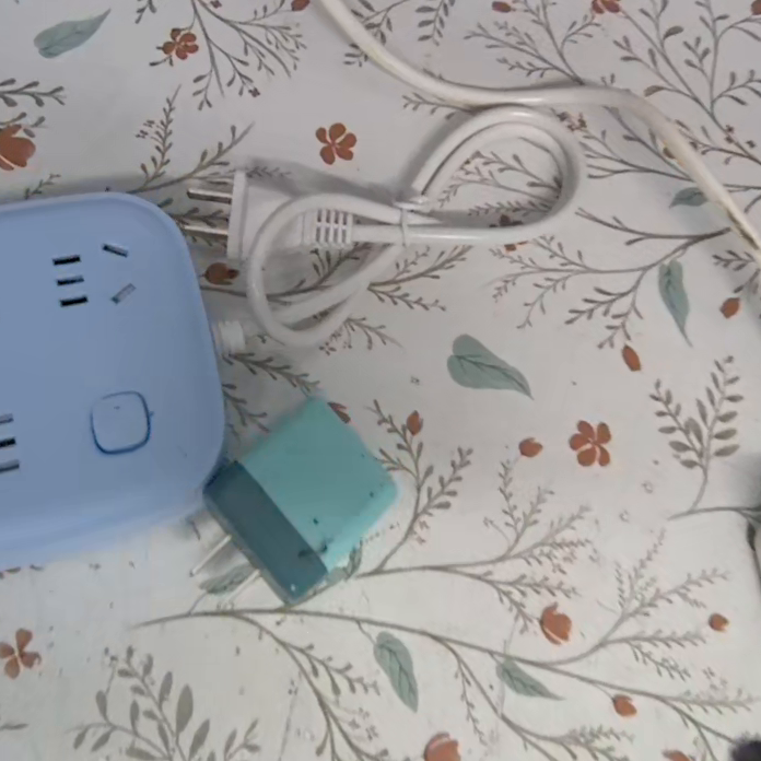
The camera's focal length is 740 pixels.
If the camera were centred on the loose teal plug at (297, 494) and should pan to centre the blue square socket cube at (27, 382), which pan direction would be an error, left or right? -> right
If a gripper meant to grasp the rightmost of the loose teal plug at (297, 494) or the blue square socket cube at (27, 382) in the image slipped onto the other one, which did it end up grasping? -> the blue square socket cube
